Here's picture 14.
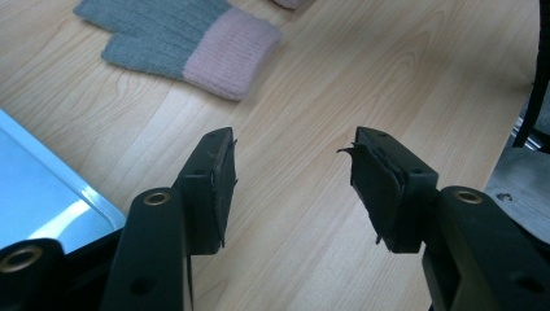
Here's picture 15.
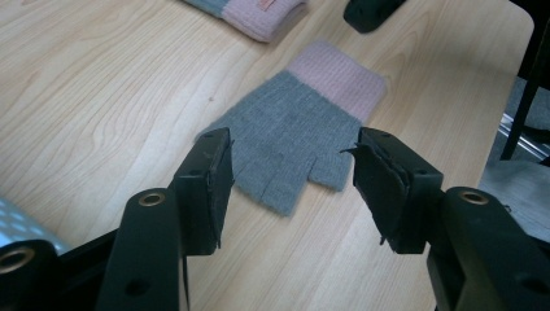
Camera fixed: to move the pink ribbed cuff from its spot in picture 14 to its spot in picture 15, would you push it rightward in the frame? yes
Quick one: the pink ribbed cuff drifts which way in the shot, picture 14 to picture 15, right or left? right
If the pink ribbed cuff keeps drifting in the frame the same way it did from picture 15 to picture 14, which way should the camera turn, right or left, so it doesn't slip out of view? left
